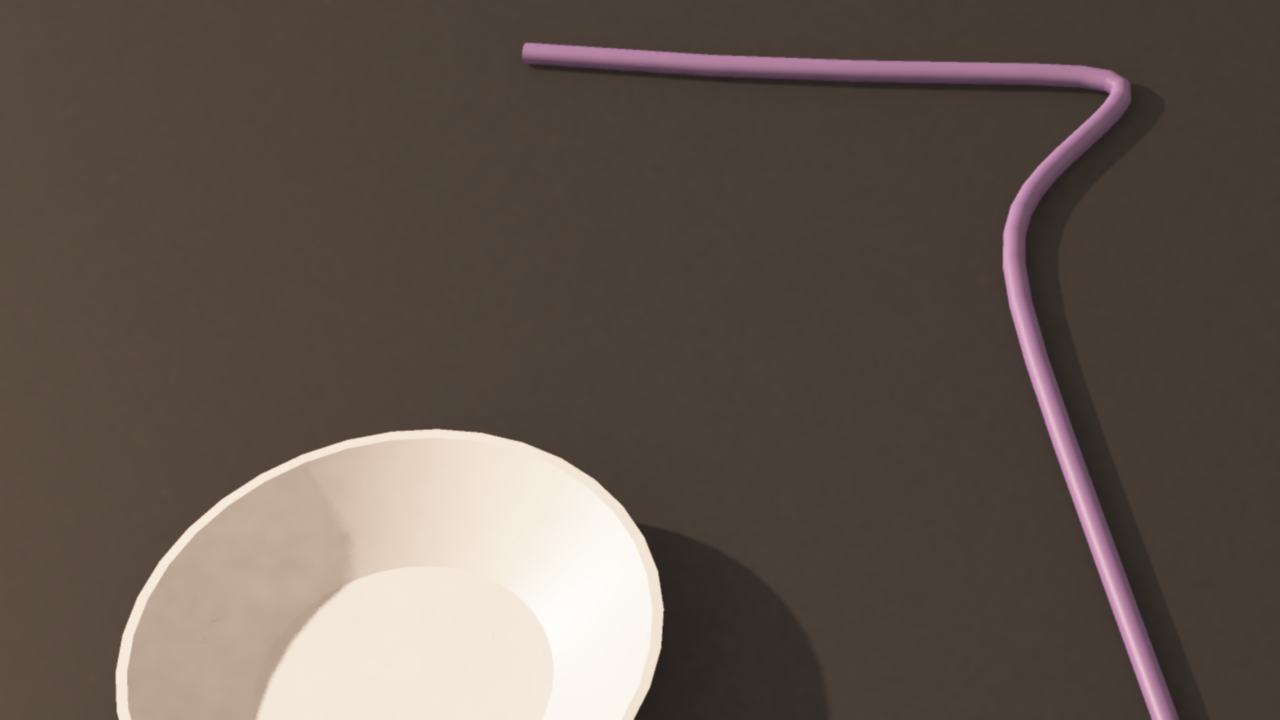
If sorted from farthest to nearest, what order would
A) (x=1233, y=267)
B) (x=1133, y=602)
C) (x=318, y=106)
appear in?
(x=318, y=106), (x=1233, y=267), (x=1133, y=602)

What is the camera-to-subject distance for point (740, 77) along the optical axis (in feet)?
3.876

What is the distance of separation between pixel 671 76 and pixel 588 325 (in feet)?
0.344

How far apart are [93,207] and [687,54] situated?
0.190m

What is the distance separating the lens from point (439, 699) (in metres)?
1.033

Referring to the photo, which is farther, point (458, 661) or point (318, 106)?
point (318, 106)

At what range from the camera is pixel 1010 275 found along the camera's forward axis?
1102 millimetres

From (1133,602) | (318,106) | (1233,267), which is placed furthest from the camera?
(318,106)

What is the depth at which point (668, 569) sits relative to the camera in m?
1.056

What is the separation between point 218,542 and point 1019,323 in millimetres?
235

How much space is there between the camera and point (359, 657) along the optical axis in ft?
3.434

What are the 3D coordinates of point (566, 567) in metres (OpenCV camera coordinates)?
(-0.020, 0.057, 1.047)

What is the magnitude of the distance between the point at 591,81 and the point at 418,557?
196mm

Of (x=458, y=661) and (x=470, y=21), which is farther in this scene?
(x=470, y=21)

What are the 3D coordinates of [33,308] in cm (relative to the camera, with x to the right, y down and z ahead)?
(-18.4, -1.6, 116.2)

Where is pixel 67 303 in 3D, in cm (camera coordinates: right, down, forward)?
(-17.4, -1.7, 116.1)

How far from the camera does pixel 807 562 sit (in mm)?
1051

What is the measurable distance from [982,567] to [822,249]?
0.132 meters

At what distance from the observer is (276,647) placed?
1.053m

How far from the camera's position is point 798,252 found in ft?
3.706

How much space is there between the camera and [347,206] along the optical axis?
117.1 centimetres

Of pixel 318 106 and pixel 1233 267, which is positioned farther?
pixel 318 106
